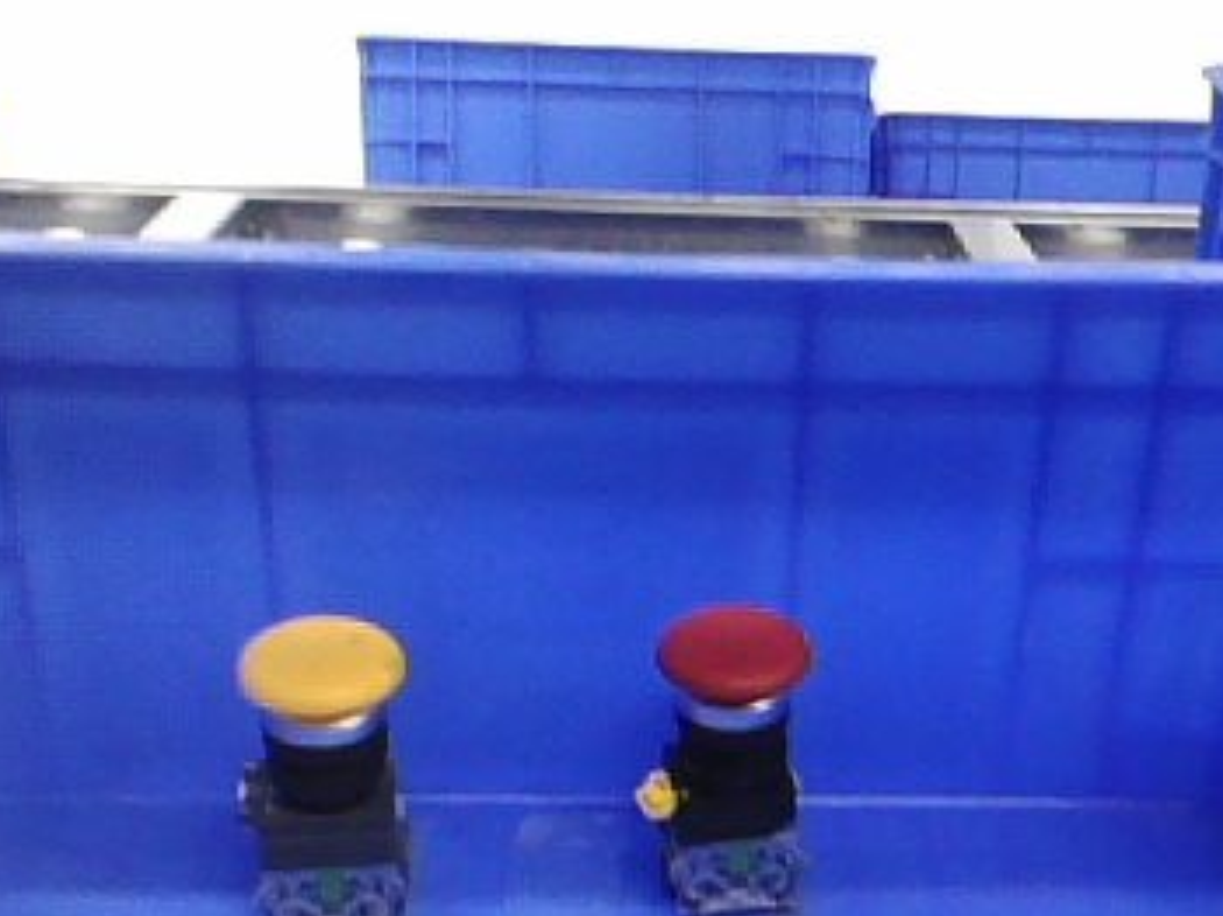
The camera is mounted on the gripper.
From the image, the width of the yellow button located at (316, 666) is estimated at 0.04 metres.
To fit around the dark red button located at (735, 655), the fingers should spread 0.04 metres.
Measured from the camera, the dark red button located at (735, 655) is 0.41 metres away.
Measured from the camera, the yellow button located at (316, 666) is 0.39 metres away.
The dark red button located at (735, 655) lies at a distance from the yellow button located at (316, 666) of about 0.10 metres.
